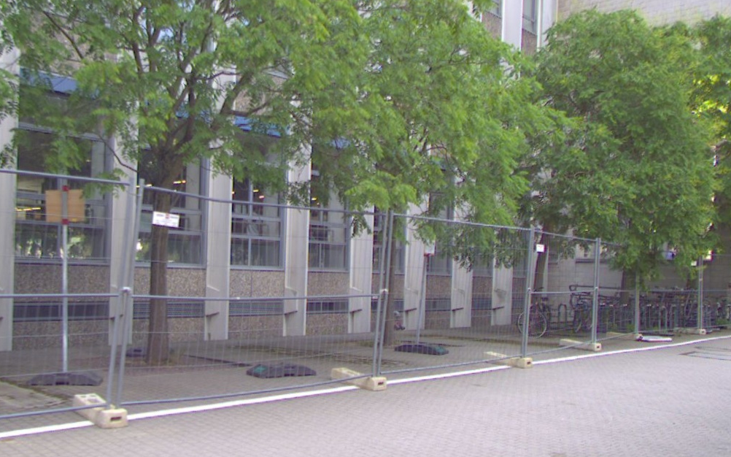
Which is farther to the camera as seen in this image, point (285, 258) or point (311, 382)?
point (285, 258)

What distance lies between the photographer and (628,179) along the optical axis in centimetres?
1562

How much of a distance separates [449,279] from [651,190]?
10.5m

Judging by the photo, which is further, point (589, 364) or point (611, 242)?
point (611, 242)

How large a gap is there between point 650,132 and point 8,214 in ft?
42.3

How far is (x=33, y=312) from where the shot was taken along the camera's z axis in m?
13.7

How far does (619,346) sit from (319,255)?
851 centimetres

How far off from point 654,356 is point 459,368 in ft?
15.1

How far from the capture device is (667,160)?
1583 cm

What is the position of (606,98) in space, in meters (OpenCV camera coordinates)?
(4.76, -2.50, 16.00)

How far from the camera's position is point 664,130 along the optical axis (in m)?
17.7

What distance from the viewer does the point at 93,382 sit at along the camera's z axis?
734 centimetres

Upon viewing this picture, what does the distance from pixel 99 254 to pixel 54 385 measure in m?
8.70

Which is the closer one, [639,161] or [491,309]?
[639,161]

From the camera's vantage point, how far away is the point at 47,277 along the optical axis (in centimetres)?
1391

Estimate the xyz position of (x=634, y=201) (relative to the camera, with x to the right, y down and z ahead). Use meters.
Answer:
(5.11, -0.47, 15.34)

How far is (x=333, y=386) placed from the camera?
818cm

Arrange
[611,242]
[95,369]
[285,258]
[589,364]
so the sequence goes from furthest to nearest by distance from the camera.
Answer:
[285,258]
[611,242]
[589,364]
[95,369]

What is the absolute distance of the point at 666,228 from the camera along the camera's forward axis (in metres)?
15.8

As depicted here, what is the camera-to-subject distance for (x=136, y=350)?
34.0 ft

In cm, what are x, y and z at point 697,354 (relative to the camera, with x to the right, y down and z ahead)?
(582, 221, 1415)

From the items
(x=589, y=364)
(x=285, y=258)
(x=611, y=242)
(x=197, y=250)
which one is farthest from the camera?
(x=285, y=258)

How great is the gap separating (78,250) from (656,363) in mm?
10946
